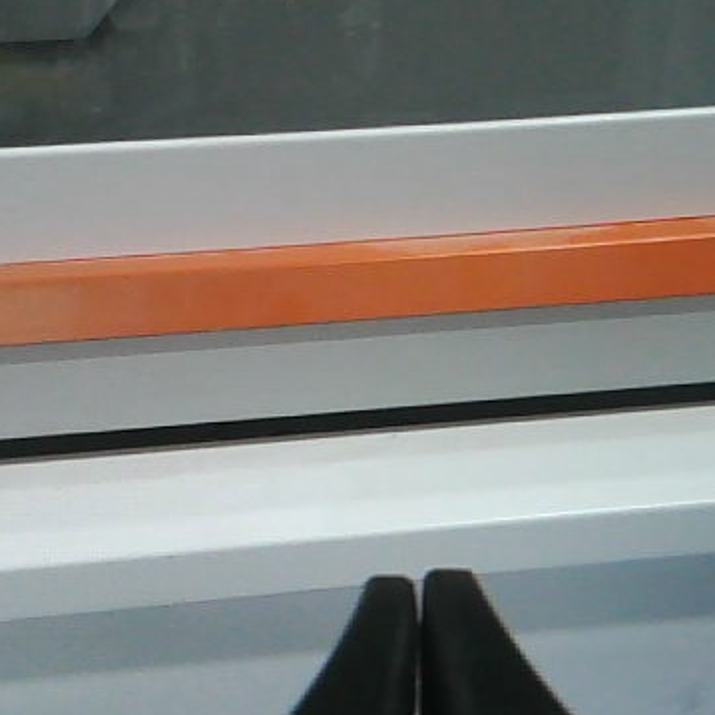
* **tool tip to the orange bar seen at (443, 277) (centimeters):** 20.4
